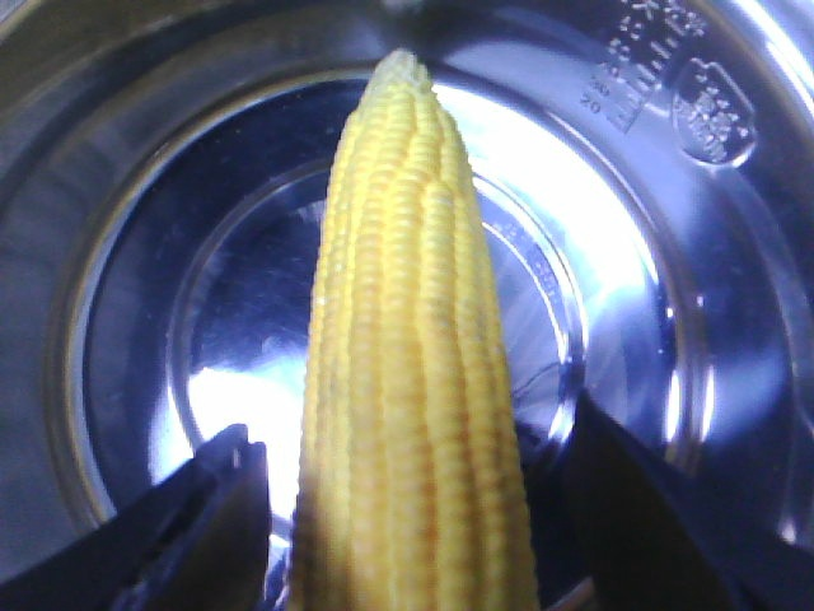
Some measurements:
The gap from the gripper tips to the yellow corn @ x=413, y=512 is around 2 cm.
